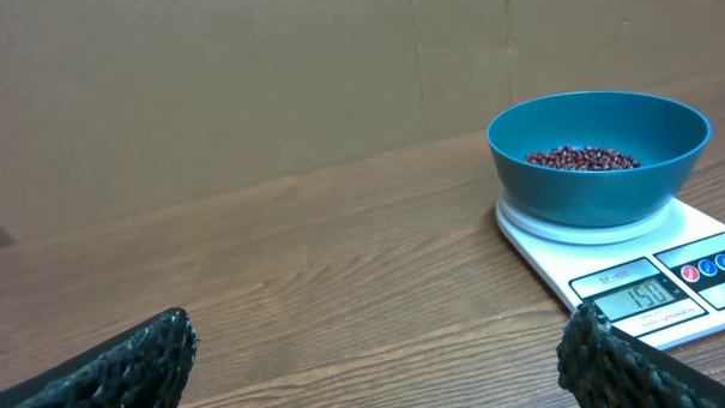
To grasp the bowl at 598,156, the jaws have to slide right.
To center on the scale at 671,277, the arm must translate right.
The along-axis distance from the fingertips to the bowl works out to 286 millimeters.
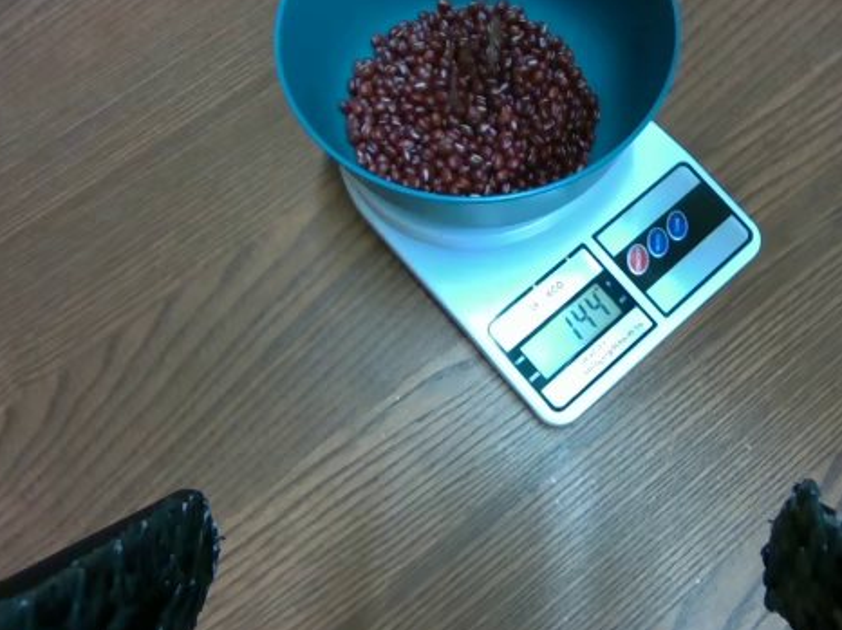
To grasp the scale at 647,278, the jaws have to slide right.
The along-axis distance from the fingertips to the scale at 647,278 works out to 203 millimeters.
